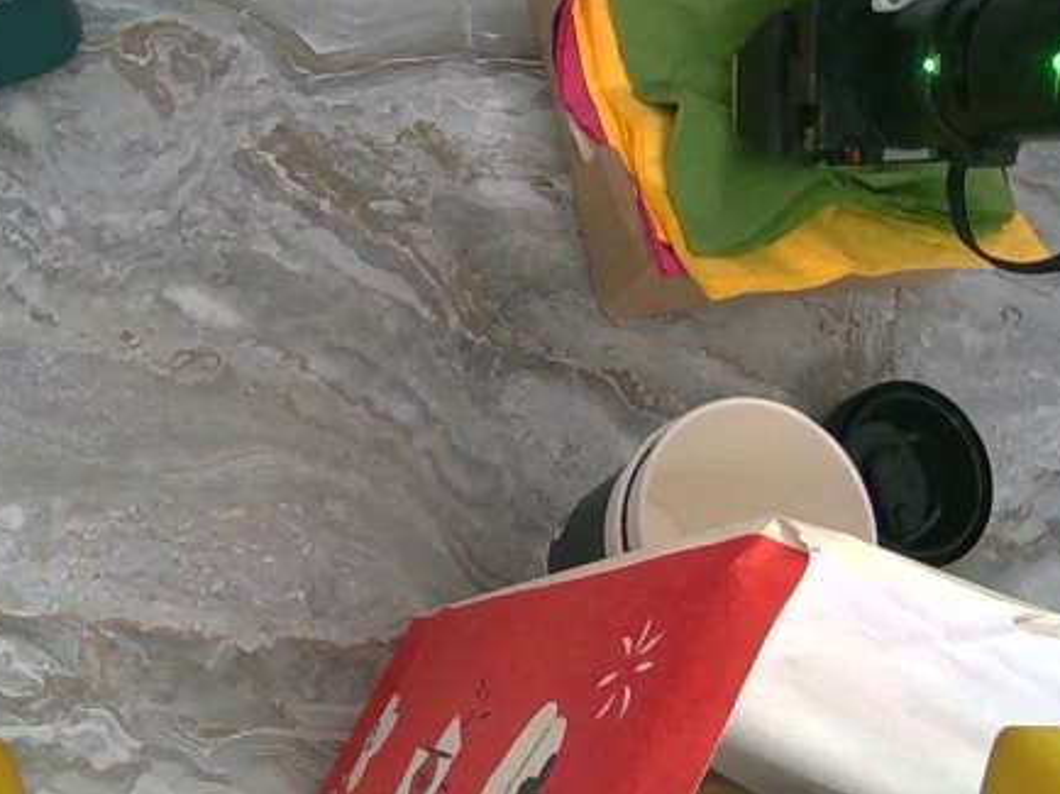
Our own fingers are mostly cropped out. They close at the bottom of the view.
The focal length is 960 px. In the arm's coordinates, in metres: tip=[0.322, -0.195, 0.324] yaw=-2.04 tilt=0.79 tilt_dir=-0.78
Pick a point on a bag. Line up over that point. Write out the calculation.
Bag: at (548, 768)
Going straight down, the gripper lands at: (264, 737)
Gap right in the image ~ 0.039 m
Gap up in the image ~ -0.002 m
Image right, in the arm's axes = (cos(yaw), sin(yaw)) = (cos(-2.04), sin(-2.04)) = (-0.452, -0.892)
Image up, in the arm's axes = (-sin(yaw), cos(yaw)) = (0.892, -0.452)
Move = gap right * image right + gap up * image up = 0.039 * (-0.452, -0.892) + (-0.002) * (0.892, -0.452) = (-0.019, -0.034) m
Goal = tip + move = (0.322, -0.195) + (-0.019, -0.034) = (0.303, -0.229) m
Distance to move = sqrt((-0.019)**2 + (-0.034)**2) = 0.039 m
Lined up already (within 0.02 m)? 0.039 >= 0.02, so no
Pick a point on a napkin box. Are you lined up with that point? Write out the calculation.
Napkin box: at (606, 203)
Going straight down, the gripper lands at: (264, 737)
Gap right in the image ~ 0.134 m
Gap up in the image ~ 0.231 m
Image right, in the arm's axes = (cos(yaw), sin(yaw)) = (cos(-2.04), sin(-2.04)) = (-0.452, -0.892)
Image up, in the arm's axes = (-sin(yaw), cos(yaw)) = (0.892, -0.452)
Move = gap right * image right + gap up * image up = 0.134 * (-0.452, -0.892) + 0.231 * (0.892, -0.452) = (0.145, -0.224) m
Goal = tip + move = (0.322, -0.195) + (0.145, -0.224) = (0.467, -0.419) m
Distance to move = sqrt(0.145**2 + (-0.224)**2) = 0.267 m
Lined up (within 0.02 m)? 0.267 >= 0.02, so no
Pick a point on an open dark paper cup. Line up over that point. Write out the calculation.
Open dark paper cup: at (746, 487)
Going straight down, the gripper lands at: (264, 737)
Gap right in the image ~ 0.147 m
Gap up in the image ~ 0.082 m
Image right, in the arm's axes = (cos(yaw), sin(yaw)) = (cos(-2.04), sin(-2.04)) = (-0.452, -0.892)
Image up, in the arm's axes = (-sin(yaw), cos(yaw)) = (0.892, -0.452)
Move = gap right * image right + gap up * image up = 0.147 * (-0.452, -0.892) + 0.082 * (0.892, -0.452) = (0.007, -0.168) m
Goal = tip + move = (0.322, -0.195) + (0.007, -0.168) = (0.329, -0.363) m
Distance to move = sqrt(0.007**2 + (-0.168)**2) = 0.168 m
Lined up already (within 0.02 m)? 0.168 >= 0.02, so no
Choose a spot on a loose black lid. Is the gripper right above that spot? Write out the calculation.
Loose black lid: at (912, 470)
Going straight down, the gripper lands at: (264, 737)
Gap right in the image ~ 0.303 m
Gap up in the image ~ 0.125 m
Image right, in the arm's axes = (cos(yaw), sin(yaw)) = (cos(-2.04), sin(-2.04)) = (-0.452, -0.892)
Image up, in the arm's axes = (-sin(yaw), cos(yaw)) = (0.892, -0.452)
Move = gap right * image right + gap up * image up = 0.303 * (-0.452, -0.892) + 0.125 * (0.892, -0.452) = (-0.025, -0.327) m
Goal = tip + move = (0.322, -0.195) + (-0.025, -0.327) = (0.297, -0.522) m
Distance to move = sqrt((-0.025)**2 + (-0.327)**2) = 0.328 m
Lined up (within 0.02 m)? 0.328 >= 0.02, so no
